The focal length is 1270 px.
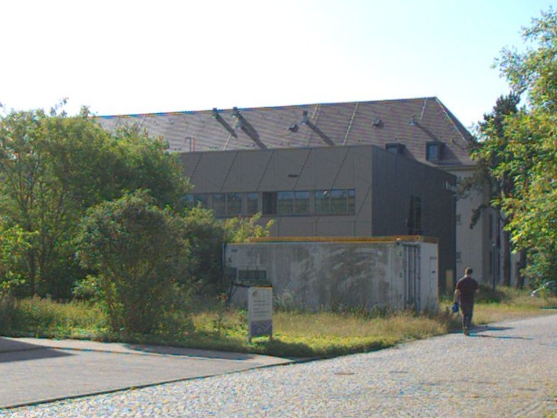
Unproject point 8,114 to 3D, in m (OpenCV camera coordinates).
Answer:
(-9.43, -3.14, 43.81)

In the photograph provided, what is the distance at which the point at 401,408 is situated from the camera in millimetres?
15082

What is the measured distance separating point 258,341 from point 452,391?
359 inches

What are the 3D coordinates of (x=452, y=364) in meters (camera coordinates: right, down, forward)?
(3.14, 2.70, 23.25)

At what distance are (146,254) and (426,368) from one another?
25.1 feet

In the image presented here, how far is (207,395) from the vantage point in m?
16.4

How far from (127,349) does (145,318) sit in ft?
12.3

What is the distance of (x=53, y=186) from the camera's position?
4296 centimetres

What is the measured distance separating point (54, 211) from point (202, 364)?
22470 millimetres

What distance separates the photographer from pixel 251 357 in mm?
24156

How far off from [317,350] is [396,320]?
854 centimetres

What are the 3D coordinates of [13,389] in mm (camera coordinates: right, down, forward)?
(-3514, 2282, 16564)

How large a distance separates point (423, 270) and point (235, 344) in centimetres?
1767

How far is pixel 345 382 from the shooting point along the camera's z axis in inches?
735

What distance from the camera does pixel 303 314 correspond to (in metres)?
38.3

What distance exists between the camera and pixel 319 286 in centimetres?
4080

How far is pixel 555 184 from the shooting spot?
48.7 feet

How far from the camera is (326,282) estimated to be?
4079 cm
